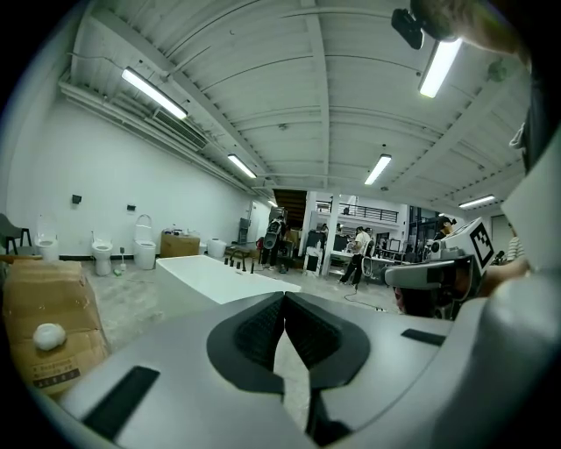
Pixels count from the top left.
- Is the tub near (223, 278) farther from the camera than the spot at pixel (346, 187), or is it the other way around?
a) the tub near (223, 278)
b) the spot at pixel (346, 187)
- b
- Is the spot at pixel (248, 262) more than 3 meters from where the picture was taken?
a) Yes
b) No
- a
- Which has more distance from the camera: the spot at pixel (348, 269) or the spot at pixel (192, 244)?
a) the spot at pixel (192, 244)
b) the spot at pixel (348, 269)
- b
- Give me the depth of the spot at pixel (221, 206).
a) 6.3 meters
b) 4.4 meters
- b
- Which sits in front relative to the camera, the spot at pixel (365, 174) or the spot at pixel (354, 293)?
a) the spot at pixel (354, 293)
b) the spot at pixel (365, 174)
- a
